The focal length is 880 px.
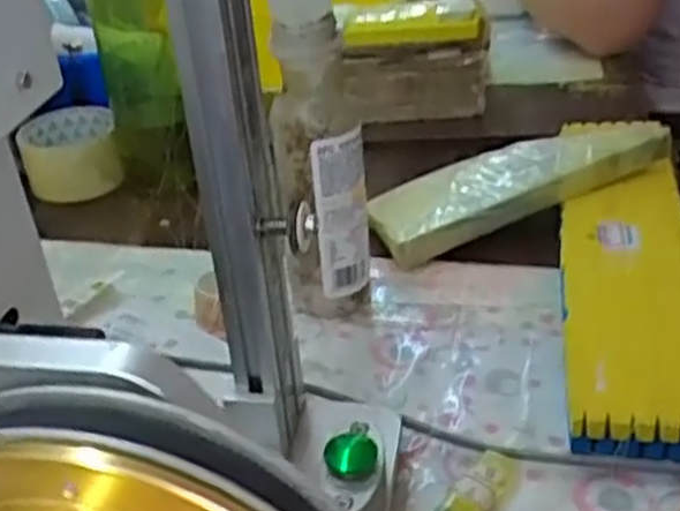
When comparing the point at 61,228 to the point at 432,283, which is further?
the point at 61,228

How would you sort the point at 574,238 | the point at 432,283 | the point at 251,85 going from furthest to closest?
the point at 574,238 > the point at 432,283 > the point at 251,85

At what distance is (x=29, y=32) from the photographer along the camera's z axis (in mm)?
364

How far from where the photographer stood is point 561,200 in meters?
0.61

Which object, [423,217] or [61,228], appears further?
[61,228]

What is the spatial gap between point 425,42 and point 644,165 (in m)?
0.21

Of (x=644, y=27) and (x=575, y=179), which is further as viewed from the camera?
(x=644, y=27)

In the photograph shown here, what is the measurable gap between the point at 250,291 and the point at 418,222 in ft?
0.79

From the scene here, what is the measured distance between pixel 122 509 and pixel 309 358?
34.4cm

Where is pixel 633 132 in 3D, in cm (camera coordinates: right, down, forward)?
(20.8, -8.8, 63.0)

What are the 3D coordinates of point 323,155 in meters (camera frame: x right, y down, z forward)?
(-0.009, -0.055, 0.488)

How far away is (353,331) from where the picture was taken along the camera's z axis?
53.7cm

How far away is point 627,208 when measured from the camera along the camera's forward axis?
0.64 meters

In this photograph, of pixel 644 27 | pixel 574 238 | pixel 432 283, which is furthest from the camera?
pixel 644 27

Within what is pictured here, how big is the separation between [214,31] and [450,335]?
26.8 centimetres

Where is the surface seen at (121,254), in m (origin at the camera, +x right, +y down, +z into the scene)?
(-0.158, -0.001, 0.633)

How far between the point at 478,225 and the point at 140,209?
285mm

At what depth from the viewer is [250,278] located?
369 millimetres

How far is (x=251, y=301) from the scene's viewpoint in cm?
37.4

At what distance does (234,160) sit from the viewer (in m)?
0.34

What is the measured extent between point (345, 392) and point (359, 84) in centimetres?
35.2

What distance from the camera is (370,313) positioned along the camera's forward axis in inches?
21.68

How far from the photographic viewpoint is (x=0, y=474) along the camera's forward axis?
173 millimetres
